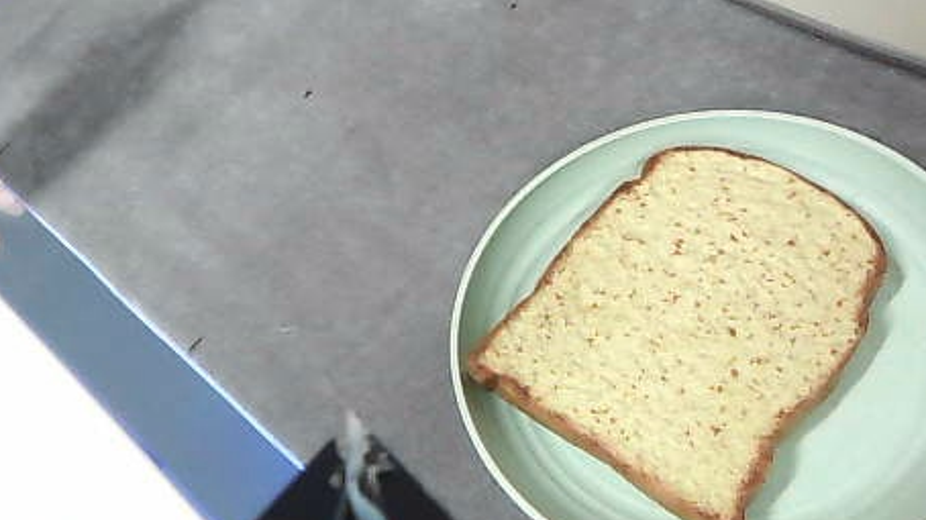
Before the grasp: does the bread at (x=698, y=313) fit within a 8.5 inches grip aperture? yes
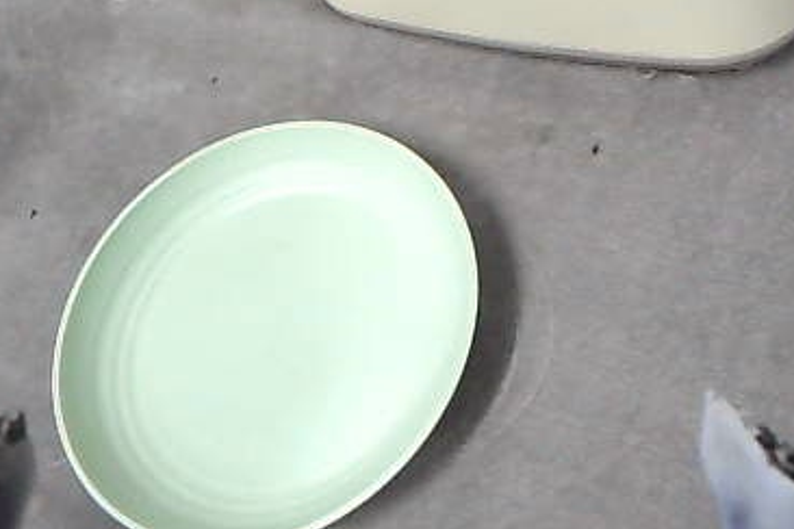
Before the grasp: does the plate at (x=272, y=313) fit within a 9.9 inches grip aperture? yes
